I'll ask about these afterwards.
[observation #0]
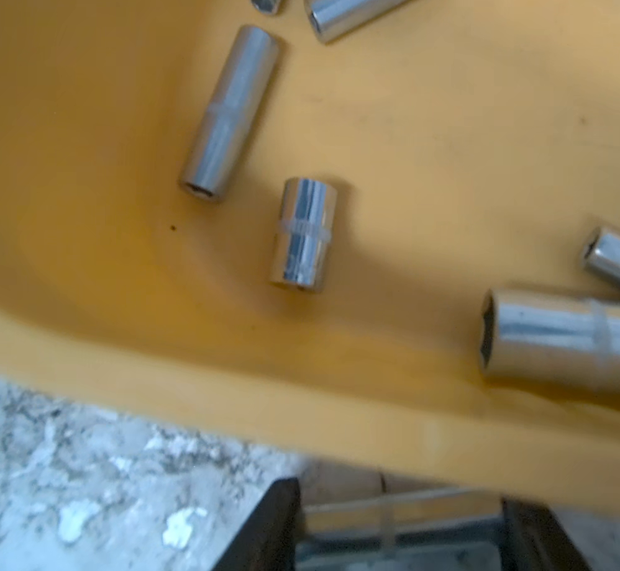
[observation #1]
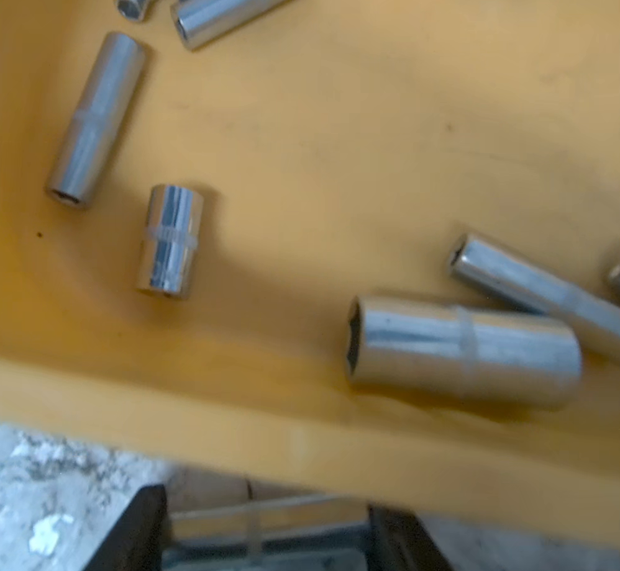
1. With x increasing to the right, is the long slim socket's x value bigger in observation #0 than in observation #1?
yes
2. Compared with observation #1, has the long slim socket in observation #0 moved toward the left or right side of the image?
right
